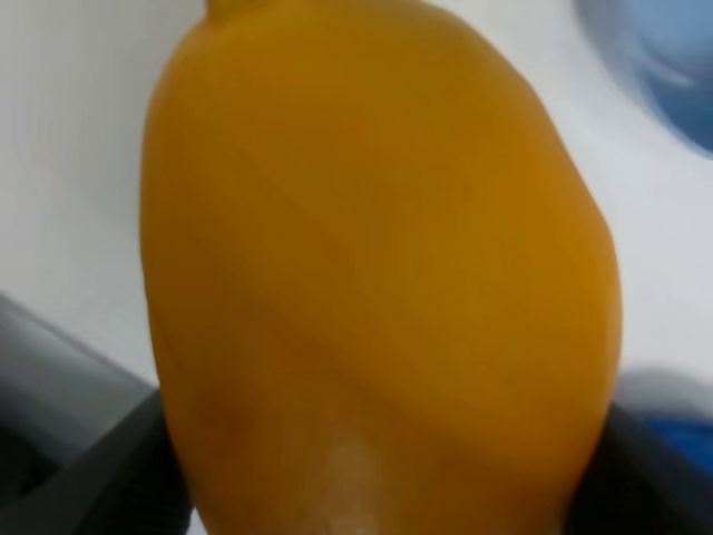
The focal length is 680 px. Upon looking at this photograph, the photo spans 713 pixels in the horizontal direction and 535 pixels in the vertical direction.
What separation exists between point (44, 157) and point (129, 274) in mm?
54

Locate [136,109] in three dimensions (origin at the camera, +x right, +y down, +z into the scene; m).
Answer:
(-0.081, -0.058, 0.249)

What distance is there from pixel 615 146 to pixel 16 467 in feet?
0.914

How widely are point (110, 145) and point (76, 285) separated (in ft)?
0.199

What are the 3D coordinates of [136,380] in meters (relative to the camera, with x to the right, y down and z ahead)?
(-0.094, 0.047, 0.290)

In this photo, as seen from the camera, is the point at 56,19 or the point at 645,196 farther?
the point at 645,196

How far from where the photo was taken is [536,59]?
247mm

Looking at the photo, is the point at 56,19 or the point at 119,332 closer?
the point at 56,19

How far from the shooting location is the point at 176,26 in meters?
0.237

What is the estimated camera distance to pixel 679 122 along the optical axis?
235 mm

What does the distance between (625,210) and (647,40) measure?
0.064 m

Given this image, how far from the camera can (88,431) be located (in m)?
0.298

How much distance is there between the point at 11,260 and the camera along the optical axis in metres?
0.269

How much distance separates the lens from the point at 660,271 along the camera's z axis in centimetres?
28.2

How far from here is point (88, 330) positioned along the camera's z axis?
0.282m

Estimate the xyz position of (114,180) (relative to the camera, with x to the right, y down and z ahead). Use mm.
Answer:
(-93, -34, 259)

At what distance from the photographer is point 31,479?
296 millimetres

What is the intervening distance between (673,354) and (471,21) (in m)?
0.168

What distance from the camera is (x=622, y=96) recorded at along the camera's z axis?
0.831 ft

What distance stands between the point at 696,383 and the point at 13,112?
301mm
